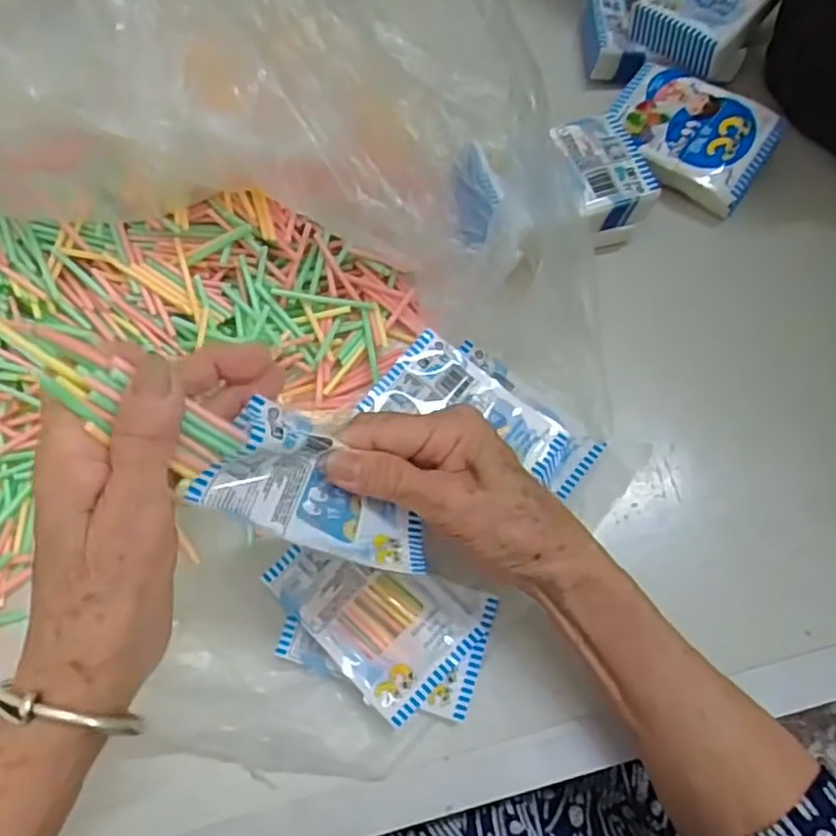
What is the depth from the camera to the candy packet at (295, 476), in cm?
29.3
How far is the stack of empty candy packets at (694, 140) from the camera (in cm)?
45.7
